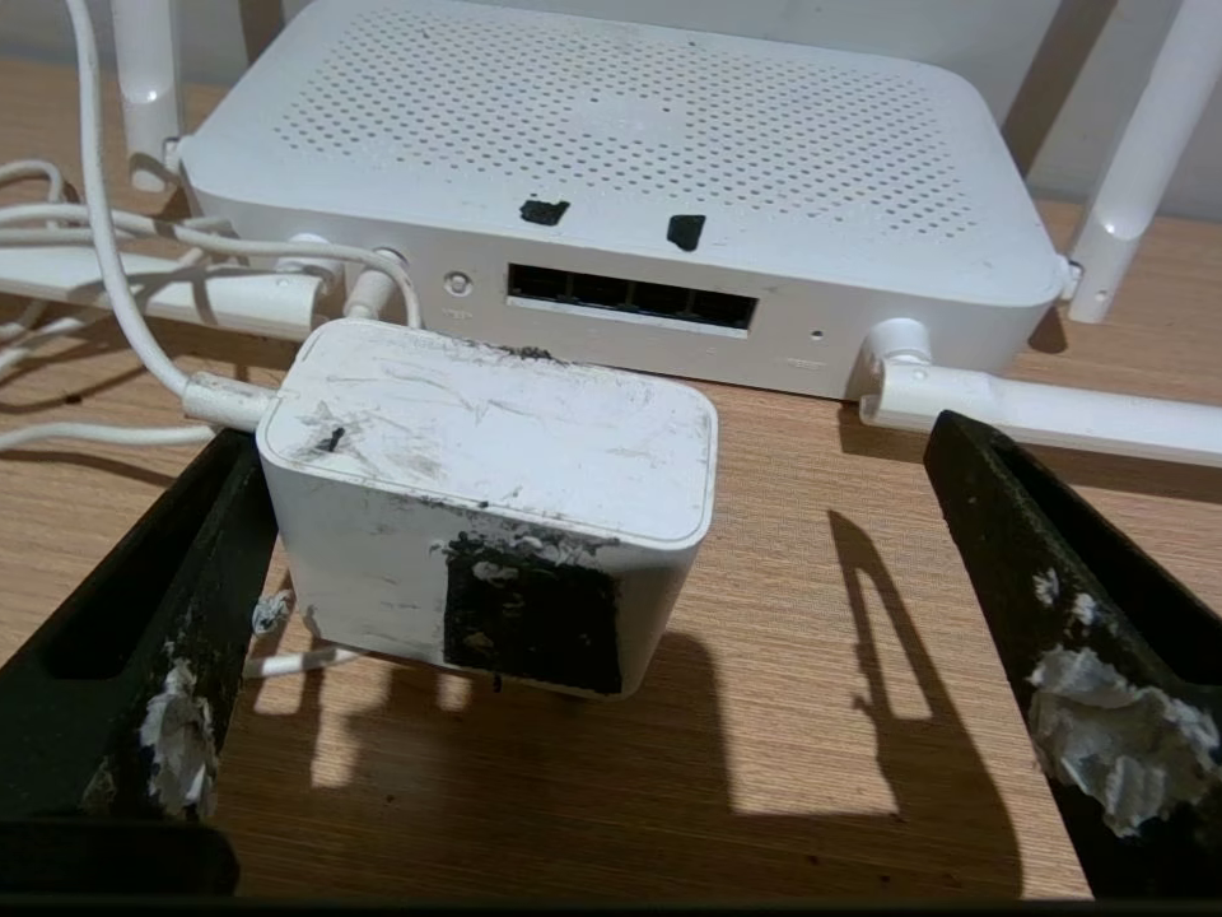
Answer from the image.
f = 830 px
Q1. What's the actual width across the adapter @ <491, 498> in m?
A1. Around 0.050m

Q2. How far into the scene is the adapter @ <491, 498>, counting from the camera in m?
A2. Around 0.088m

